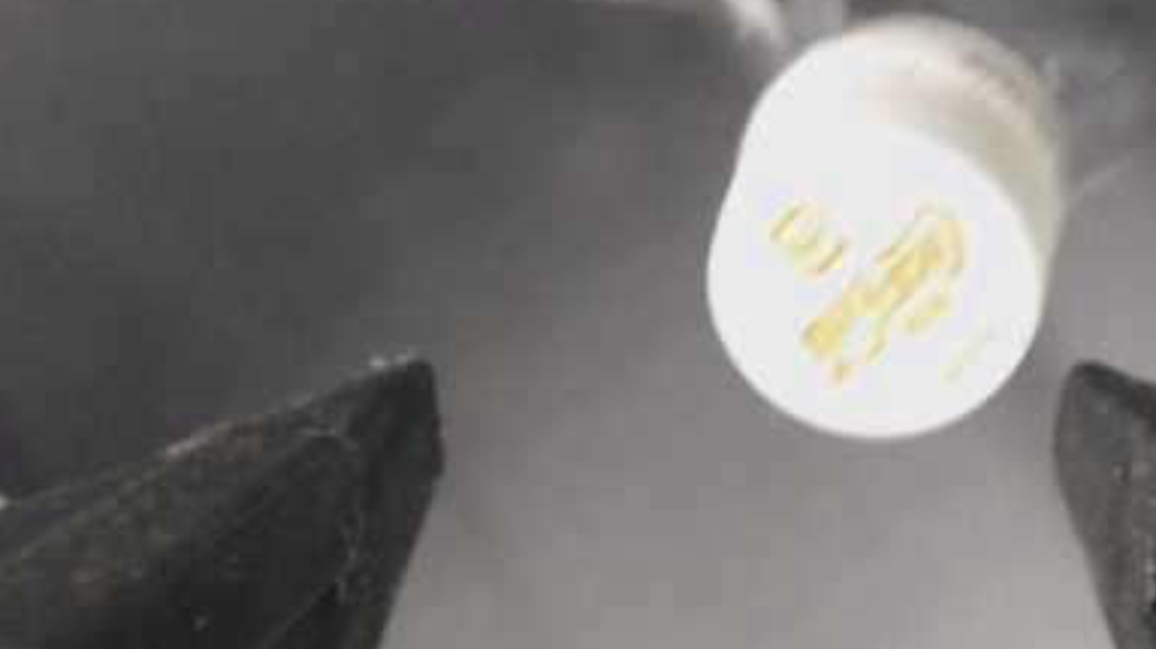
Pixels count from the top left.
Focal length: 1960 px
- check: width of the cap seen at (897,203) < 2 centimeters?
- no
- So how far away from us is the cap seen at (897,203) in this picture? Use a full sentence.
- The cap seen at (897,203) is at a depth of 17.7 centimeters.
